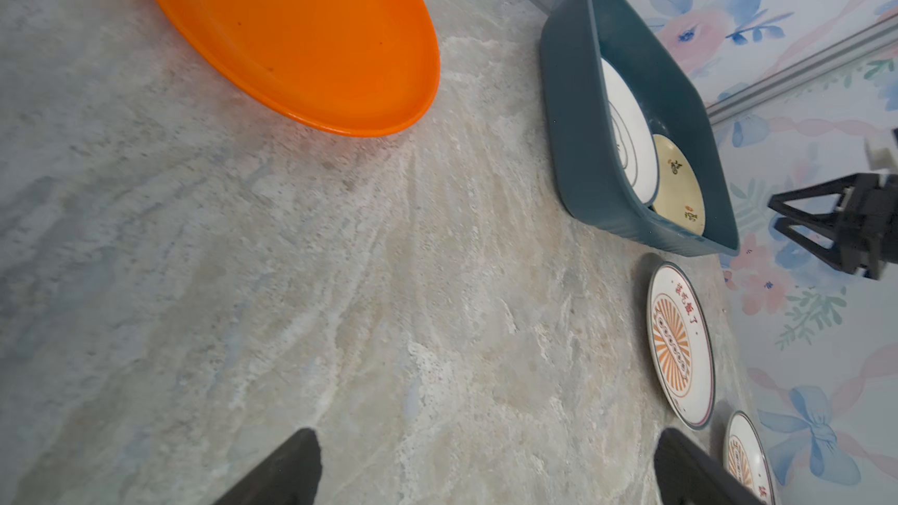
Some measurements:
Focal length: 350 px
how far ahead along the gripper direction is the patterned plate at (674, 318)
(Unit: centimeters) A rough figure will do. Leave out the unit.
30
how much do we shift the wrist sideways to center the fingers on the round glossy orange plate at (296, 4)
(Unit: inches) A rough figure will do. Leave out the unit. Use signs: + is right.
-4
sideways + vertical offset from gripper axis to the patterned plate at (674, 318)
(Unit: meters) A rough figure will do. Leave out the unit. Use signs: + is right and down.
0.24, 0.19
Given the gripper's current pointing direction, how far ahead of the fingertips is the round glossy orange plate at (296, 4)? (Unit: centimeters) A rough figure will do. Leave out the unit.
17
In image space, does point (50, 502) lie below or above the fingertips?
below
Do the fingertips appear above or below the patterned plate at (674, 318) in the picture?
below
